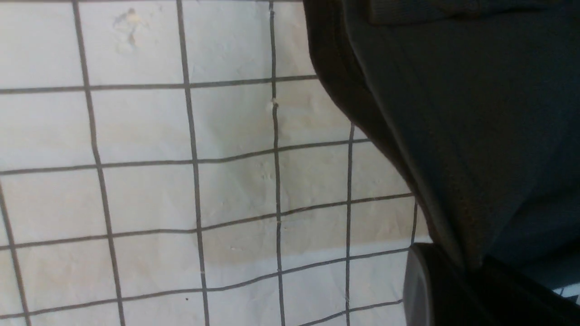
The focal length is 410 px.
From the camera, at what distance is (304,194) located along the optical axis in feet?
0.821

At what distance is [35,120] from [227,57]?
9.9 cm

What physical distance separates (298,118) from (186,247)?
0.325ft

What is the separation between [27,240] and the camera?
0.704 ft

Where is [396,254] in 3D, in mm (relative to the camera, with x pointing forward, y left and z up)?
(280, -72, -59)

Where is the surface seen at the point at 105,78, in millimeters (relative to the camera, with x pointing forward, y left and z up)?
(204, 92, 45)

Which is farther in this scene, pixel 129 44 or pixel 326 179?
pixel 326 179

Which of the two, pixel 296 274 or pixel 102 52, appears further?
pixel 296 274

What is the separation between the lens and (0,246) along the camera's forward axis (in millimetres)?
212

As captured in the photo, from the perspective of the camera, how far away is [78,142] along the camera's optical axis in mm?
210

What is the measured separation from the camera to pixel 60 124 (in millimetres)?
205

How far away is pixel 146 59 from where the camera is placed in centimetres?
20.7

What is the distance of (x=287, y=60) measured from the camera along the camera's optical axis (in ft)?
0.741

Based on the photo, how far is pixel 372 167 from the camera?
0.258 meters

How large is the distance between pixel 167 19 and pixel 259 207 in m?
0.114

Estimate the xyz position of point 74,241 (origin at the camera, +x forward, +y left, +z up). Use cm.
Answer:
(22.1, 11.6, -3.9)

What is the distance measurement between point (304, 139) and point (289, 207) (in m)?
0.043

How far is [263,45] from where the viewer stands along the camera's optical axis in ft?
0.720

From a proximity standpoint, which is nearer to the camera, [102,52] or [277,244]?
[102,52]

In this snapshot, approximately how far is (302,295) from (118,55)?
18.0 centimetres

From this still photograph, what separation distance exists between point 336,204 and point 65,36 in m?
0.173
